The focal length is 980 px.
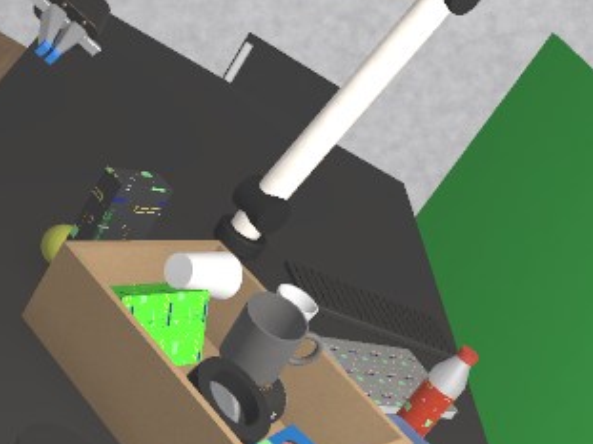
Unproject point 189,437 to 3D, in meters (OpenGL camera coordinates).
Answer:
(-0.114, -0.231, -1.037)

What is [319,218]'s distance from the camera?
2.071 meters

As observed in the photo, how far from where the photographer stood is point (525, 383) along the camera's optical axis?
1797 mm

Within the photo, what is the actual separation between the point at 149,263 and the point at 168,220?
14.44 inches

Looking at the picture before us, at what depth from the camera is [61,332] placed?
3.768ft

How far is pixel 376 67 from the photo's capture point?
1.611 meters

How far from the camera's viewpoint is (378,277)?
77.95 inches

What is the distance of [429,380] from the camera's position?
1.458 meters

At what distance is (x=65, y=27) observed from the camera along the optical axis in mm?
1266

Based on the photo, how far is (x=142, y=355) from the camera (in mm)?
1077

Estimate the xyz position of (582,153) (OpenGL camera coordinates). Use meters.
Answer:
(0.585, 0.140, -2.052)

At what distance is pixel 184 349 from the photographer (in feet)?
4.067

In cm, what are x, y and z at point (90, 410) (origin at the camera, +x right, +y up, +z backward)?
(-23.8, -21.9, -111.3)
